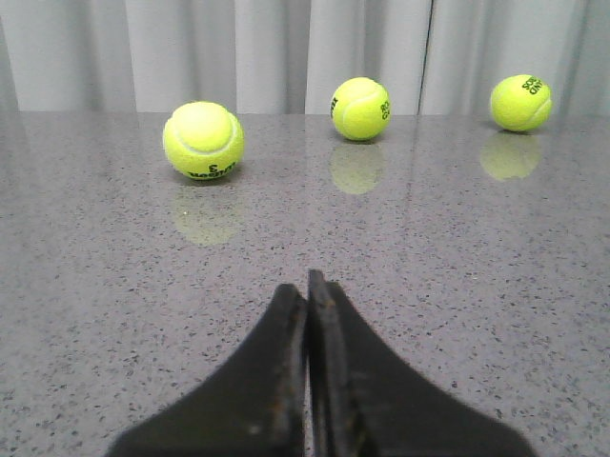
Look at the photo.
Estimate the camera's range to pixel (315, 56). 61.8 centimeters
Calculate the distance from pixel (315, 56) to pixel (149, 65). 21.9 centimeters
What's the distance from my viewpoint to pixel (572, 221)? 34.8 centimeters
